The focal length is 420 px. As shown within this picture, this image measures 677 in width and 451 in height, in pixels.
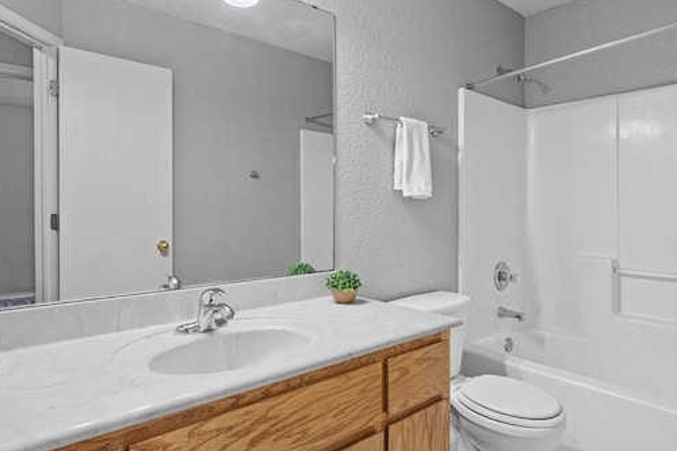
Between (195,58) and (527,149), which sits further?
(527,149)

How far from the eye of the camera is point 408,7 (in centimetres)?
201

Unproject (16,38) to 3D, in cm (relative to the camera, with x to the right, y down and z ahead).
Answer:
(-81, -47, 105)

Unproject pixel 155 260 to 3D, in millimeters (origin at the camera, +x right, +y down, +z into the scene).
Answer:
(-555, 105, 1291)

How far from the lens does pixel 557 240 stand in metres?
2.69

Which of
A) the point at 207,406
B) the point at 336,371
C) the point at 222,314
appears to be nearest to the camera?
the point at 207,406

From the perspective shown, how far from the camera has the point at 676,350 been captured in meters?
2.23

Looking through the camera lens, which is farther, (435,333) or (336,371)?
(435,333)

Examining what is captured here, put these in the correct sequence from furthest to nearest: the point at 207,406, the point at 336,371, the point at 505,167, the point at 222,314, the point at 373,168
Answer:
the point at 505,167
the point at 373,168
the point at 222,314
the point at 336,371
the point at 207,406

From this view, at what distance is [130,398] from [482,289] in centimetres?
203

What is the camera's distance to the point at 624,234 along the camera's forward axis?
2.42 meters

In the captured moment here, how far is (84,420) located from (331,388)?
19.8 inches

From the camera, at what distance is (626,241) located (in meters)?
2.42

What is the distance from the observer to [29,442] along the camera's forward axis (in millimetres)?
630

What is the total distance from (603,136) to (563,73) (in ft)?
1.65

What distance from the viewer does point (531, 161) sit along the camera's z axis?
9.23ft

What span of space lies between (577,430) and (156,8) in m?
2.34

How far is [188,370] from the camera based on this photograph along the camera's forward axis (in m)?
1.11

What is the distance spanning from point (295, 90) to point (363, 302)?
0.84 metres

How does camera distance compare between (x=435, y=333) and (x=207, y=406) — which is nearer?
(x=207, y=406)

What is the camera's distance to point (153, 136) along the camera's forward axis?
1.28 m

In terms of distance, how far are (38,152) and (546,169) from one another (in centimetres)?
268

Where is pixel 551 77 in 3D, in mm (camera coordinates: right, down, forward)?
(1393, -966, 2741)
